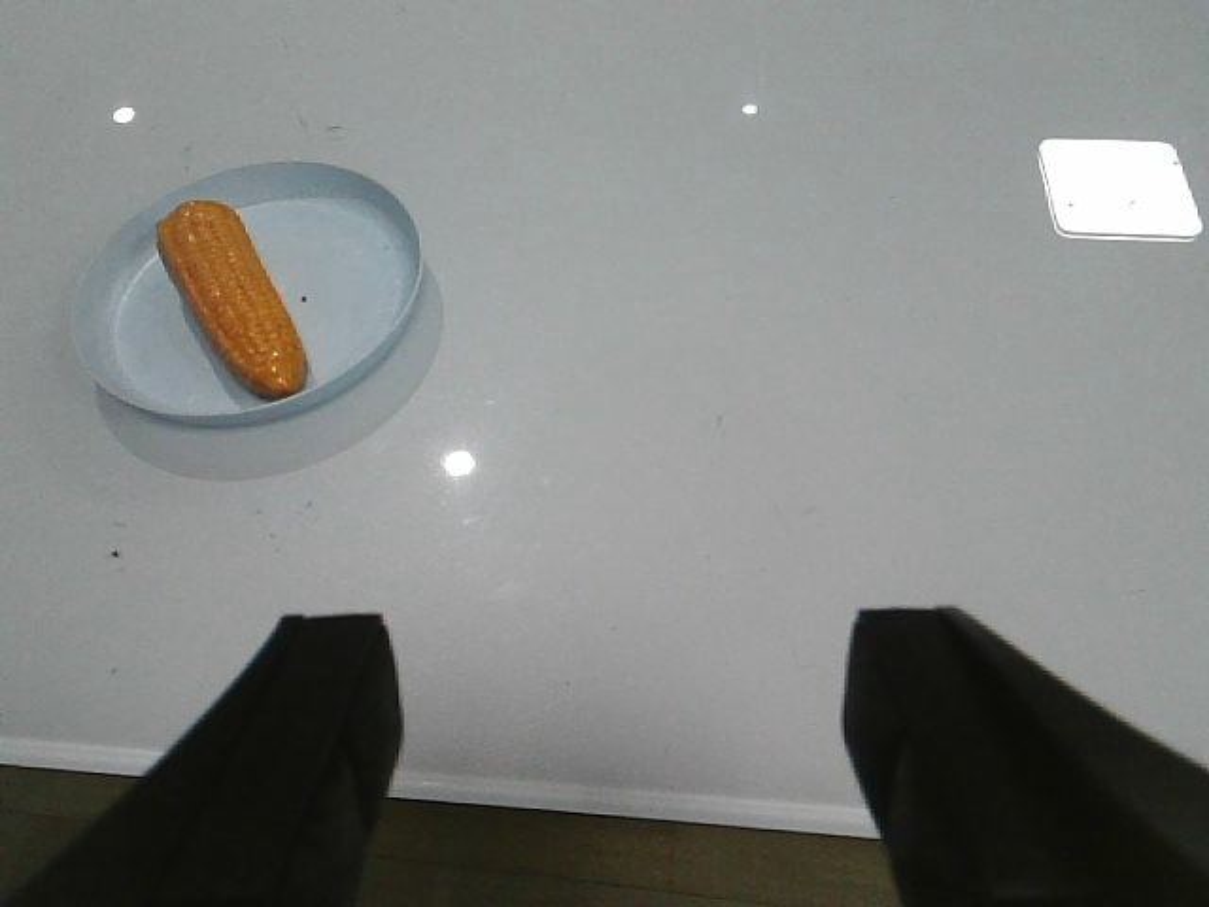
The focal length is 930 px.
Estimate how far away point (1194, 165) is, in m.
0.544
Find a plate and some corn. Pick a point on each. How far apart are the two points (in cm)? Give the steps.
Plate: at (337, 240), depth: about 53.6 cm
Corn: at (208, 250), depth: about 48.0 cm
Offset in the image plane: about 5.2 cm
Depth offset = 53.6 - 48.0 = 5.6 cm
Straight-line distance = sqrt(offset in the image plane^2 + depth offset^2) = sqrt(5.2^2 + 5.6^2) = 7.6 cm
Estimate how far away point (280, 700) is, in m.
0.095
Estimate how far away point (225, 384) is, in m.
0.481
